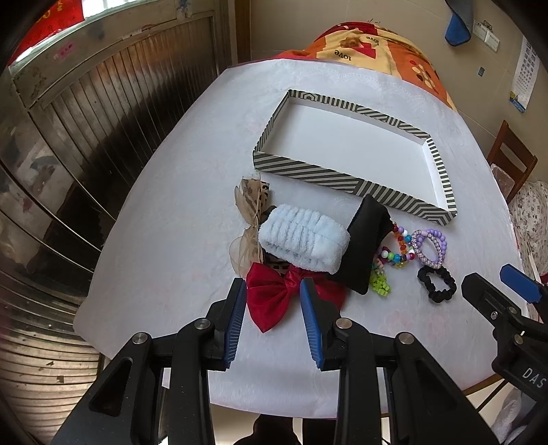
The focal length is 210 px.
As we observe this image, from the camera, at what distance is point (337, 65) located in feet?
1.39

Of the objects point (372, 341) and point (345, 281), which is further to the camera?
point (345, 281)

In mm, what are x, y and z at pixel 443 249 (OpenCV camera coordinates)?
(258, 29, 244)

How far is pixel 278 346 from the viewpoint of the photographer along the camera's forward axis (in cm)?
19.3

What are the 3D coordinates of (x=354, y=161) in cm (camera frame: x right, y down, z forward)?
(13.4, -11.4, 31.9)

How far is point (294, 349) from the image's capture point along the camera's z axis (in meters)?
0.19

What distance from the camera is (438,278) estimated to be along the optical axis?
227 mm

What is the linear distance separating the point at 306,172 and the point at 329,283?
0.15 m

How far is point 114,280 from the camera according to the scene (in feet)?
0.70

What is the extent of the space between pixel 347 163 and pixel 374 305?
22.0 cm

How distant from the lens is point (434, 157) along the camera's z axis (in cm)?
31.9

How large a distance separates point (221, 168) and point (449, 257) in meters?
0.38

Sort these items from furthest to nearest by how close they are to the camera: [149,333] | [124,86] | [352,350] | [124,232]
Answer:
1. [124,86]
2. [124,232]
3. [149,333]
4. [352,350]

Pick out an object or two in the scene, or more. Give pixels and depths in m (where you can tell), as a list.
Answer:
- pale blue fluffy band (301, 240)
- beige ribbon bow (248, 212): 0.231 m
- shallow black-and-white striped box (343, 180): 0.264 m
- red bow (271, 298): 0.199 m
- black scrunchie (437, 284): 0.224 m
- black fabric pouch (363, 246): 0.203 m

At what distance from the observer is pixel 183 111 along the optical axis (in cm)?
50.8

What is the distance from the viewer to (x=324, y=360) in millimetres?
64

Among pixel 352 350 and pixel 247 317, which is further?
pixel 247 317

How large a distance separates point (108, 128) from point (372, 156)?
503 millimetres
